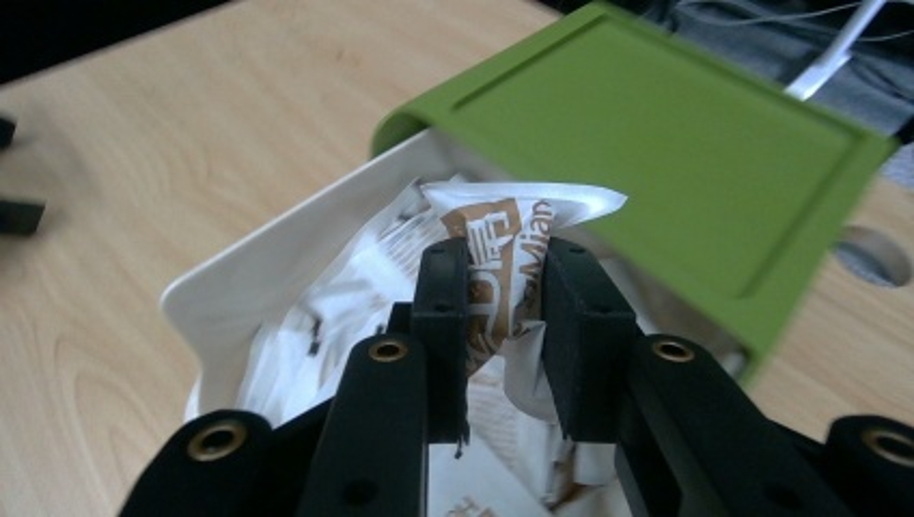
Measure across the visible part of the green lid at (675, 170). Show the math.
True size ≈ 13.5 cm
Endpoints: (484, 63), (823, 253)
Apparent size = sqrt((823 - 484)^2 + (253 - 63)^2) = 389 px
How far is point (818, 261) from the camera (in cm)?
13.8
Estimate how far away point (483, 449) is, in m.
0.15
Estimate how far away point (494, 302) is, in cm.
9.8
